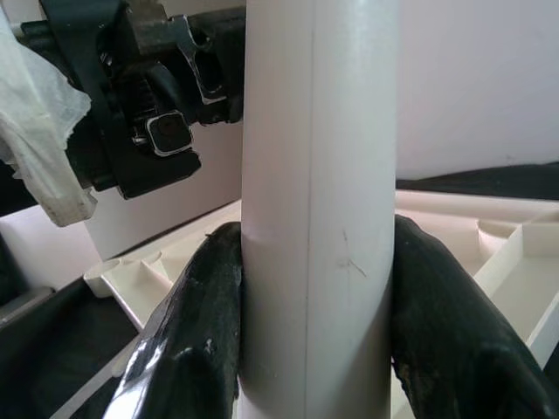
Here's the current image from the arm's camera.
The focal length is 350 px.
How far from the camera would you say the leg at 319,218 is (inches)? 2.7 in
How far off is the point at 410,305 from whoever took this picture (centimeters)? 6.5 cm
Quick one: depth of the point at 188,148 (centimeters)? 11.5 cm
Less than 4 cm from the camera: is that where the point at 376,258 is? no
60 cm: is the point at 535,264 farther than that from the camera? no
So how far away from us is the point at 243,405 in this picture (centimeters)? 7.9 cm
